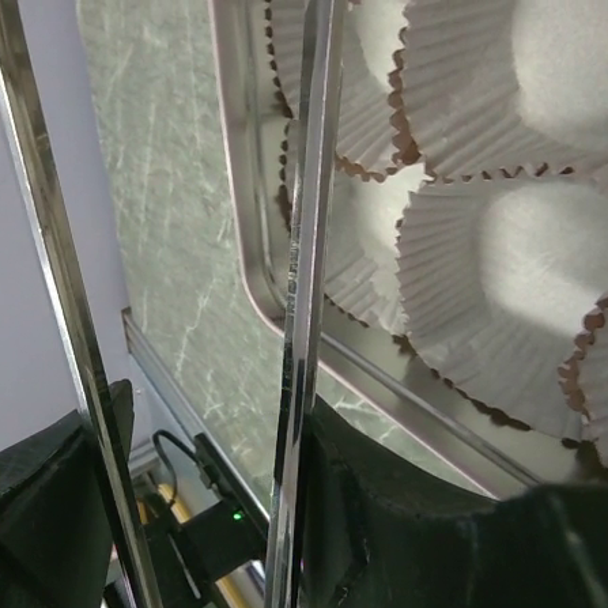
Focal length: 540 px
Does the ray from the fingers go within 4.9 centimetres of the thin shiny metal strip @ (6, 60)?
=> no
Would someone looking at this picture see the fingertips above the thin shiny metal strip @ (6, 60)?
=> No.
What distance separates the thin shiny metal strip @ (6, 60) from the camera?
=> The distance from the camera to the thin shiny metal strip @ (6, 60) is 9 centimetres.
